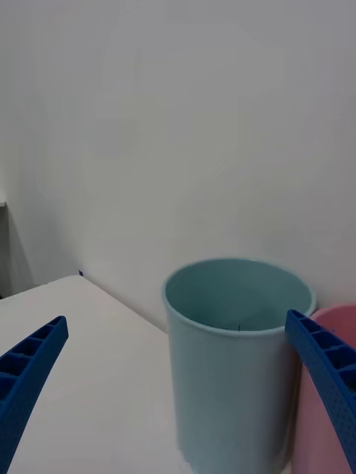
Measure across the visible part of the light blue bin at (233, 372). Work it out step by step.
Real span ~ 13.3 cm
Edges: (172, 366), (297, 366)
Span in the image = 297 - 172 = 125 px
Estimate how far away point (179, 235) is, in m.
0.509
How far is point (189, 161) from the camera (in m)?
0.449
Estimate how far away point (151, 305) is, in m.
0.636
